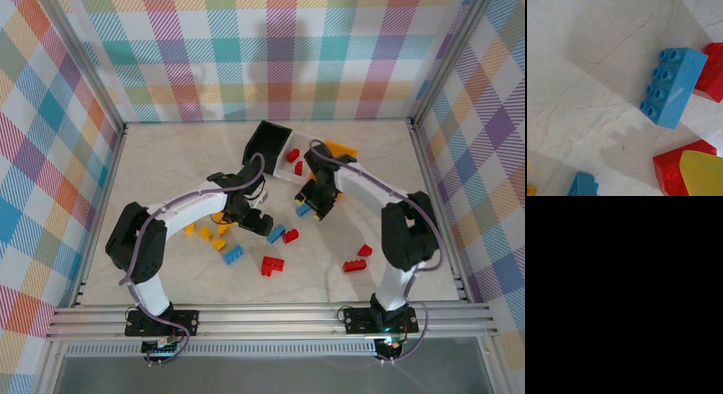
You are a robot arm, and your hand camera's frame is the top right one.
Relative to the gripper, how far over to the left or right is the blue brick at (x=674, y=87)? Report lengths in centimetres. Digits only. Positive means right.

5.4

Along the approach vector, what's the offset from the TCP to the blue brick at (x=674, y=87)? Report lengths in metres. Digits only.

0.045

